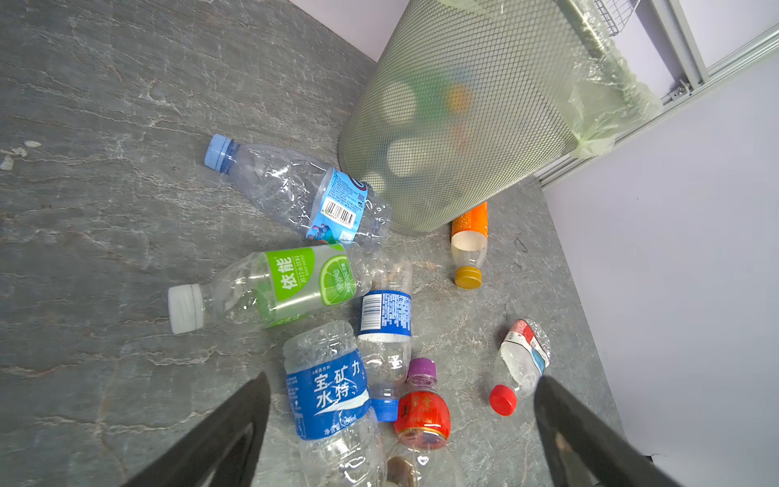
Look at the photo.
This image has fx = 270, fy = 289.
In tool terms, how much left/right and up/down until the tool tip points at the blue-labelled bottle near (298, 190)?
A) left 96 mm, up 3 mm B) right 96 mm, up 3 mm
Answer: A
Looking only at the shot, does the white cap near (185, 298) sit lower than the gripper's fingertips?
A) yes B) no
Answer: B
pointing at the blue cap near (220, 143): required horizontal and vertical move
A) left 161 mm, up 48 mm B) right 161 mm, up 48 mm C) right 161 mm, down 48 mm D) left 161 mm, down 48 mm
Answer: A
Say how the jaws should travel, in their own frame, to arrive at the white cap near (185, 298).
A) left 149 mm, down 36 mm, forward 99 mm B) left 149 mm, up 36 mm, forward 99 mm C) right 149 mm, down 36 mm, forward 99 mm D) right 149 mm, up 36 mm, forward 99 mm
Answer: A
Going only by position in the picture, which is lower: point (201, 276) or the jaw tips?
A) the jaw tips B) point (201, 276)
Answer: A
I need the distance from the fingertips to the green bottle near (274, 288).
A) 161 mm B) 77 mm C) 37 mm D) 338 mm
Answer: A
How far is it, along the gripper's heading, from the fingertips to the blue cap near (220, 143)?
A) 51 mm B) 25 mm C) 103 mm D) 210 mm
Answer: D
